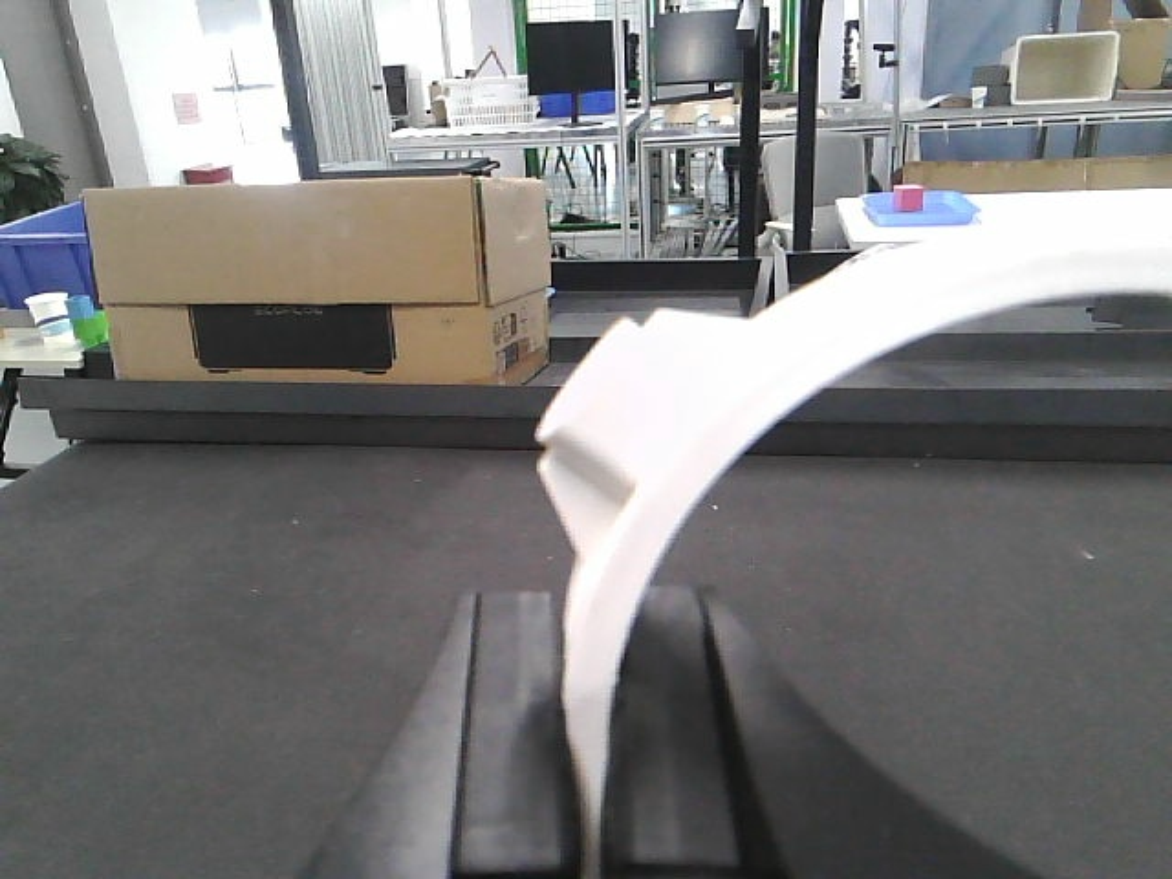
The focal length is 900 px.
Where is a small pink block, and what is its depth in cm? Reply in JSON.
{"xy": [909, 193], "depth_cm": 195.9}
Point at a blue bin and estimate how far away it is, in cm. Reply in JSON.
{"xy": [43, 246], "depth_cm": 158.9}
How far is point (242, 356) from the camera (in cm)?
100.6
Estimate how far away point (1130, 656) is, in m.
0.600
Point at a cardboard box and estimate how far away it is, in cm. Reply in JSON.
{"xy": [412, 282], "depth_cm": 93.8}
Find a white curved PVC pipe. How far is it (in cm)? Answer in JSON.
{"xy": [678, 392], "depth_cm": 8.7}
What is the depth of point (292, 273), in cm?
95.9
